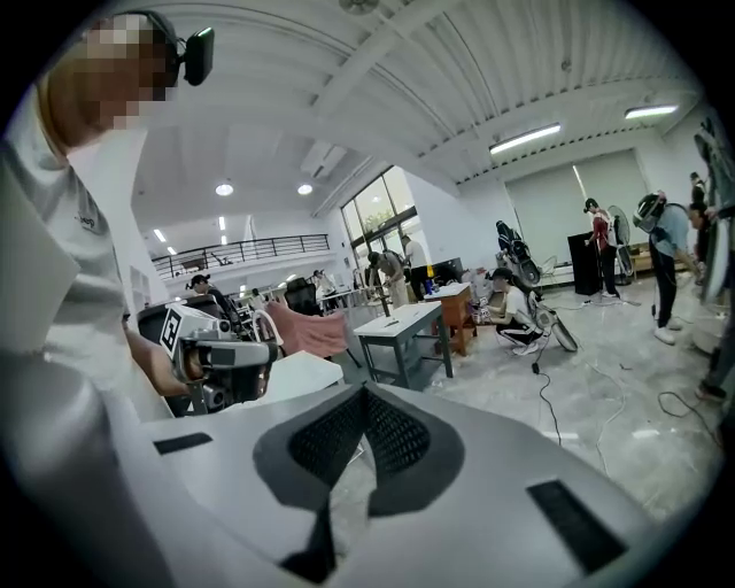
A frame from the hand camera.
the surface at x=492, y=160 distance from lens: 253.6 cm
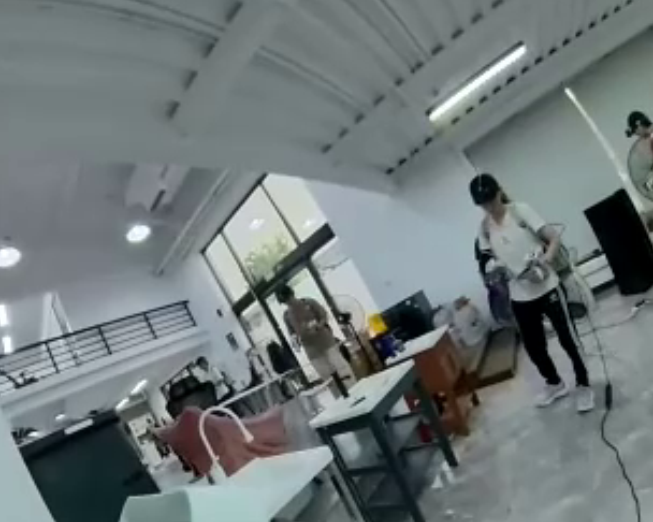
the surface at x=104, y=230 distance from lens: 628.6 cm
